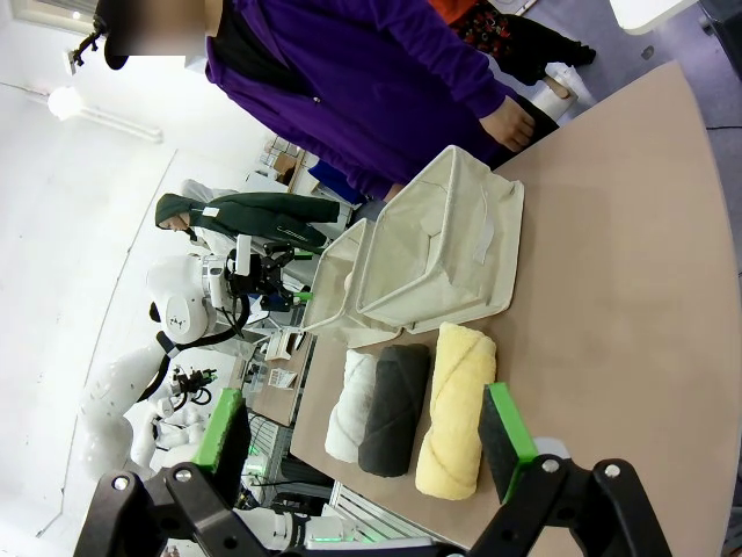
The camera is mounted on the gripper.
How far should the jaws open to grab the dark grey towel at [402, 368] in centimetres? I'd say 8.0 cm.
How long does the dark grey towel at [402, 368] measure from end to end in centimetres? About 20.9 cm.
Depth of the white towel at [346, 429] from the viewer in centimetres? 74.3 cm.
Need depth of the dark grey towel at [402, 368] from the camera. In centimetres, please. The camera is 65.4 cm from the dark grey towel at [402, 368].
